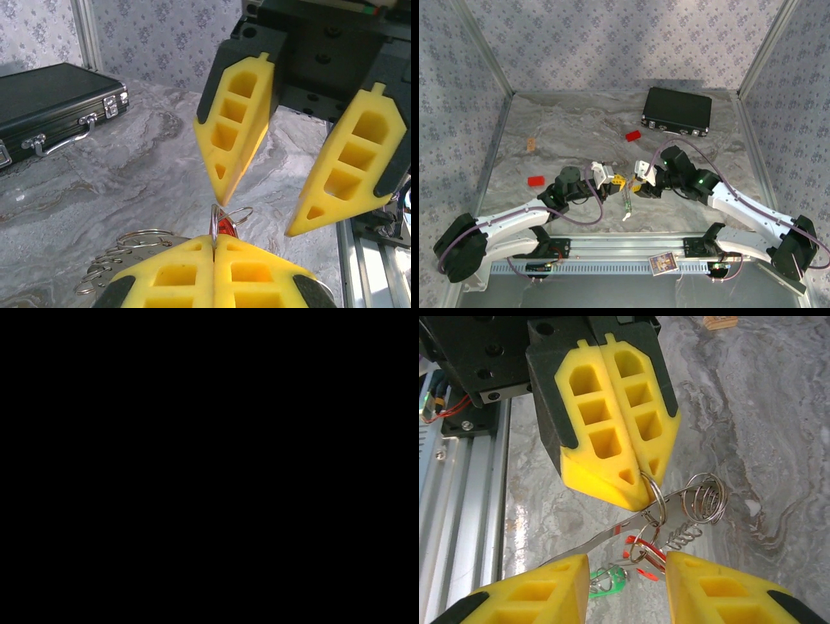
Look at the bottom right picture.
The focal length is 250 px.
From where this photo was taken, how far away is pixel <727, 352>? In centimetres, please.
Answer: 45.3 cm
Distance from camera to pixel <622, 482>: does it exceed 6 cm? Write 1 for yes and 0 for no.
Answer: 1
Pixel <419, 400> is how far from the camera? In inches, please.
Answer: 14.5 in
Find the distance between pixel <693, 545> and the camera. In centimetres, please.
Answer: 27.7 cm
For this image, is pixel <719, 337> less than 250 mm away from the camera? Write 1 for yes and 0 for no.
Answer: 0
